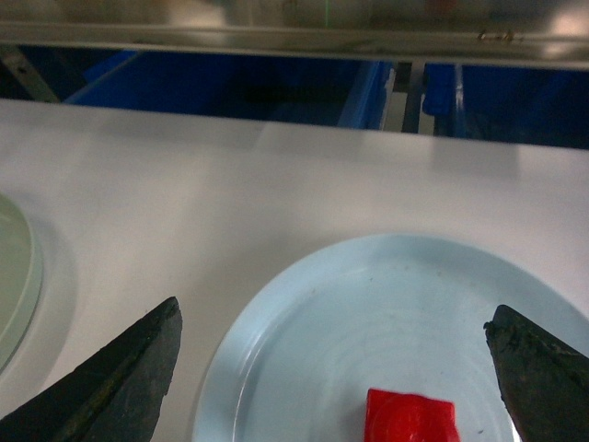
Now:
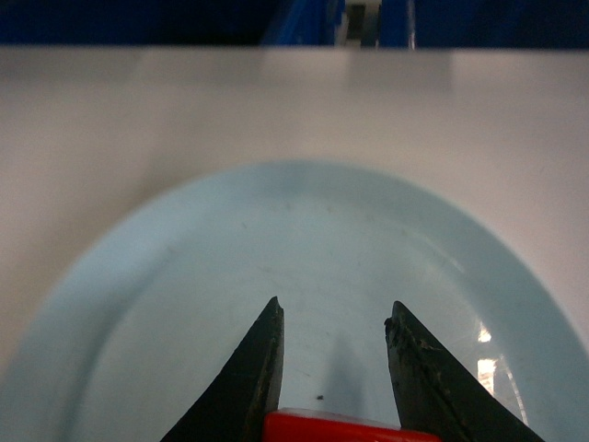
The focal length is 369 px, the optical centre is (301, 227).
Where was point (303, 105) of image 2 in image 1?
[396, 181]
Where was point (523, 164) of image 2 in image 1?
[580, 245]
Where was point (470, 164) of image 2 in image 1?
[536, 242]
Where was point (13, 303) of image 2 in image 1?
hidden
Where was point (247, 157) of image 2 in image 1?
[353, 222]
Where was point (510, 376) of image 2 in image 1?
hidden
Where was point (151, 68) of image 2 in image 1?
[270, 140]
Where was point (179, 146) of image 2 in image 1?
[298, 208]
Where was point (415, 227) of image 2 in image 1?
[494, 291]
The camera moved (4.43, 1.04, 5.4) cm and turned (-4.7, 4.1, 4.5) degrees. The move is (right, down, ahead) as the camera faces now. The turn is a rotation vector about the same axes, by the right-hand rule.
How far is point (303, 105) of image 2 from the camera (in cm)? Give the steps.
In image 1: (396, 181)
Lens distortion: small
Corrected for the turn = (396, 181) rotated by (4.7, -4.1, -4.5) degrees = (364, 145)
Shift in x = 364 - 303 = 61 px
Pixels from centre = 364 - 301 = 63 px
Depth = (focal length * move right - pixels from centre * move ahead) / shift = (369 * 4.43 - 63 * 5.4) / 61 = (1634.67 - 340.2) / 61 = 1294.47 / 61 = 21.2 cm
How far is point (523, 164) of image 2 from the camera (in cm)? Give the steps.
In image 1: (580, 245)
Lens distortion: small
Corrected for the turn = (580, 245) rotated by (4.7, -4.1, -4.5) degrees = (540, 195)
Shift in y = 195 - 164 = 31 px
Pixels from centre = 195 - 227 = -32 px
Depth = (focal length * move down - pixels from centre * move ahead) / shift = (369 * 1.04 - (-32) * 5.4) / 31 = (383.76 - (-172.8)) / 31 = 556.56 / 31 = 18.0 cm
